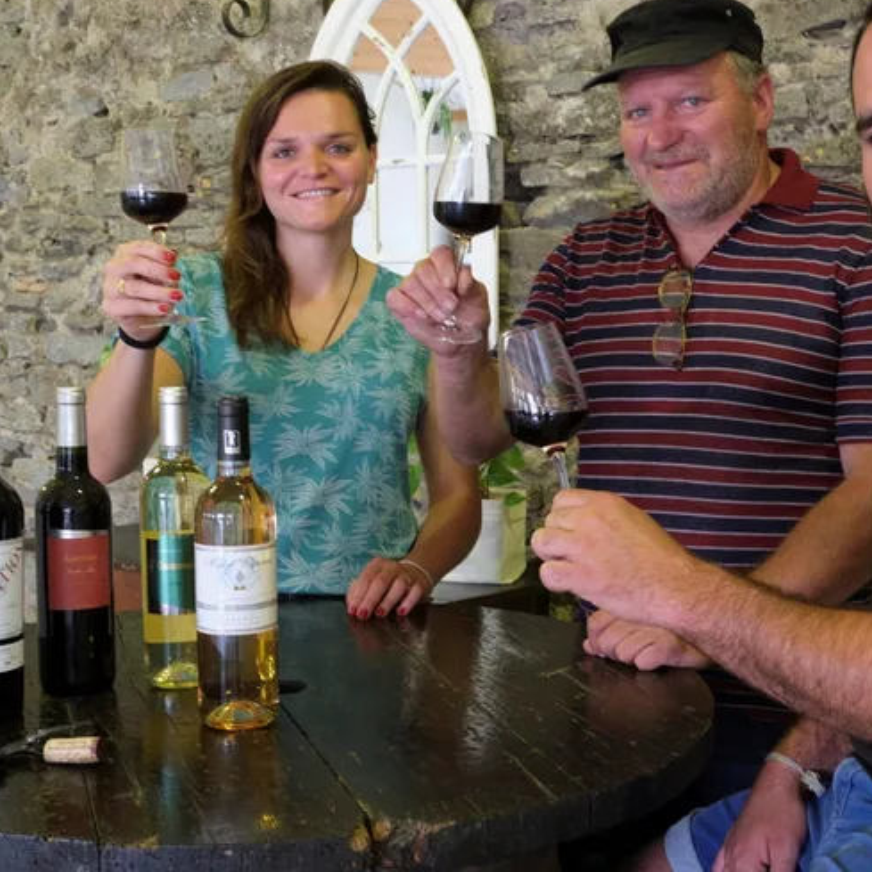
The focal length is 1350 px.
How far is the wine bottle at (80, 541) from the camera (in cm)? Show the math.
Opposite edges: (69, 386), (78, 695)
True span ~ 35.5 cm
Apparent span = sqrt((78 - 69)**2 + (695 - 386)**2) = 309 px
Depth = focal length * true span / apparent span = 1350 * 35.5 / 309 = 155.1 cm
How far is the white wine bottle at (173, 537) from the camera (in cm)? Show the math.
Opposite edges: (181, 386), (162, 689)
True span ~ 37.3 cm
Apparent span = sqrt((181 - 162)**2 + (689 - 386)**2) = 304 px
Depth = focal length * true span / apparent span = 1350 * 37.3 / 304 = 165.6 cm
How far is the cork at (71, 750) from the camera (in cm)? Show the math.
Opposite edges: (41, 750), (100, 750)
True span ~ 6.0 cm
Apparent span = 100 - 41 = 59 px
Depth = focal length * true span / apparent span = 1350 * 6.0 / 59 = 137.3 cm
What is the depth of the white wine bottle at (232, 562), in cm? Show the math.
Opposite edges: (234, 395), (238, 730)
True span ~ 37.3 cm
Apparent span = sqrt((238 - 234)**2 + (730 - 395)**2) = 335 px
Depth = focal length * true span / apparent span = 1350 * 37.3 / 335 = 150.3 cm
